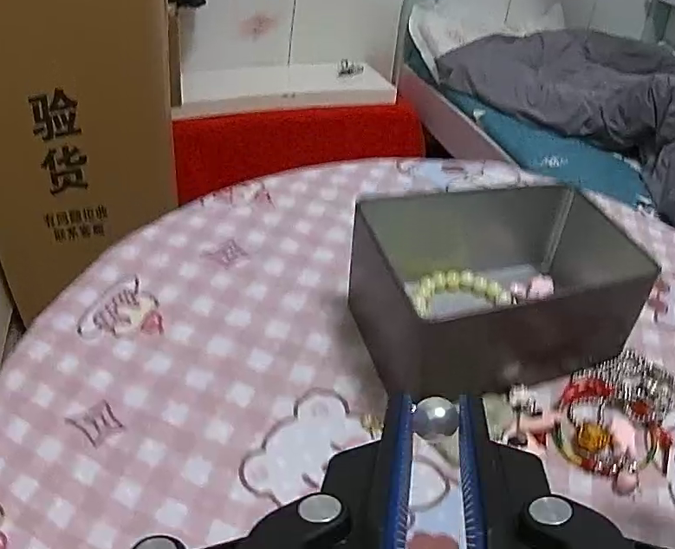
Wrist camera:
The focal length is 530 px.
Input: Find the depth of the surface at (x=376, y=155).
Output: 159 centimeters
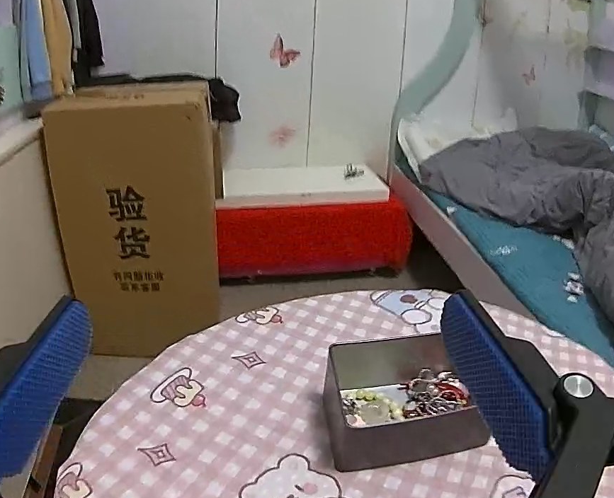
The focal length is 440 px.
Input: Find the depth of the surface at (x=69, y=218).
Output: 108 centimeters
